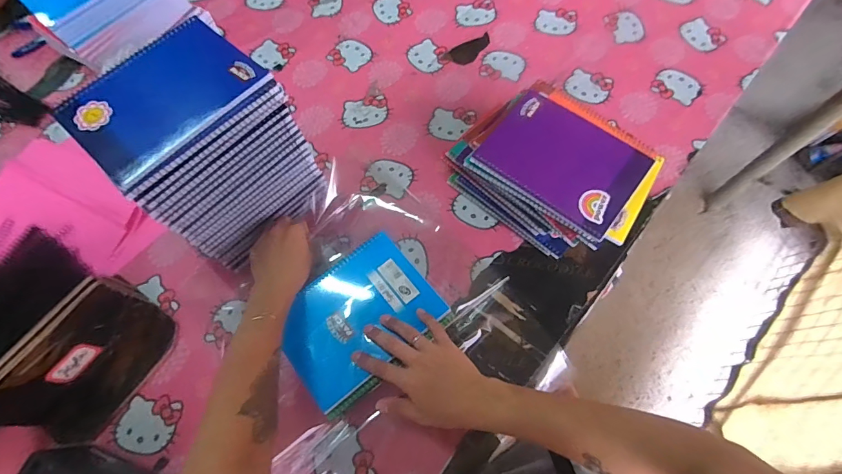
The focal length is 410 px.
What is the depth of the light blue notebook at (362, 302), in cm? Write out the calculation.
Edges: (296, 374), (417, 269)
Physical size ≈ 20.9 cm
Apparent size = sqrt((417 - 296)^2 + (374 - 269)^2) = 160 px
Distance from the camera = focal length * physical size / apparent size = 410 * 20.9 / 160 = 53.6 cm
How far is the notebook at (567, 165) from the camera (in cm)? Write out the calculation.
Edges: (496, 118), (641, 209)
Physical size ≈ 22.9 cm
Apparent size = sqrt((641 - 496)^2 + (209 - 118)^2) = 171 px
Distance from the camera = focal length * physical size / apparent size = 410 * 22.9 / 171 = 54.9 cm
